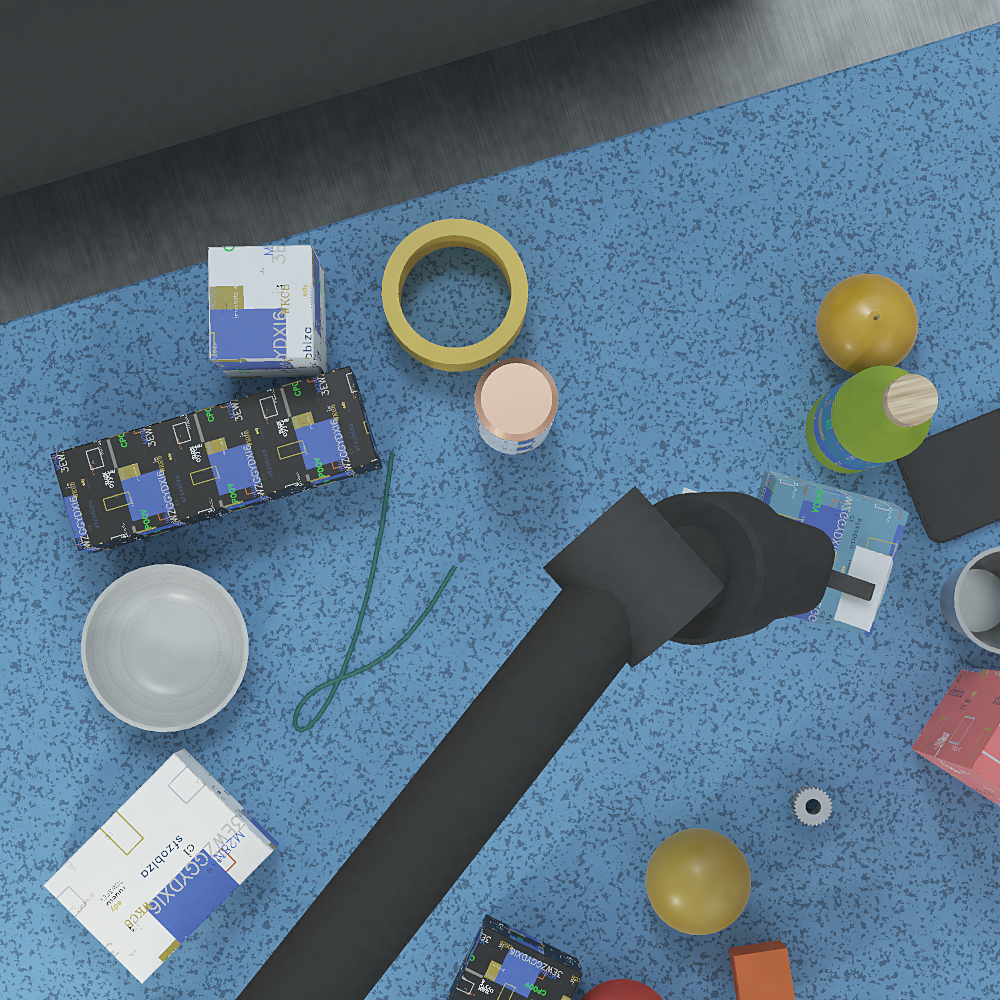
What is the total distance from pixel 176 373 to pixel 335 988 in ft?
2.312

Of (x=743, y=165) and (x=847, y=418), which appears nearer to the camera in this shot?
(x=847, y=418)

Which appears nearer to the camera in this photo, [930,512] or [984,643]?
[984,643]

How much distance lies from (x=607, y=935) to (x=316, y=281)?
19.09 inches

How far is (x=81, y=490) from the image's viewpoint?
146.7 centimetres

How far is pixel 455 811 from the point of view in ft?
3.067

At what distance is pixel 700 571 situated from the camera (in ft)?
3.189

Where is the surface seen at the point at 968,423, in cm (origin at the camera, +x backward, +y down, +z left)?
(-153.4, -5.3, -32.2)

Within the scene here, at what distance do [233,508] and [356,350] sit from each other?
14.1cm

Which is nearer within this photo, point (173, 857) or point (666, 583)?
point (666, 583)

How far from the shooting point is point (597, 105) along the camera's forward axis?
2.254 meters

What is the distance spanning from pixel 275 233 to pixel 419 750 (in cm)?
85.8

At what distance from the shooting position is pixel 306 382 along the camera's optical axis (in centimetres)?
147.1

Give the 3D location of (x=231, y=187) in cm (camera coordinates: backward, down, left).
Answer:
(-224.7, -31.5, 27.0)

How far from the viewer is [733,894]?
1.463 m

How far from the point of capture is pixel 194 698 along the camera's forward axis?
1519 millimetres

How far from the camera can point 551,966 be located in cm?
146.3

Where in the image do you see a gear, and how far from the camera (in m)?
(819, 810), 1.513 m
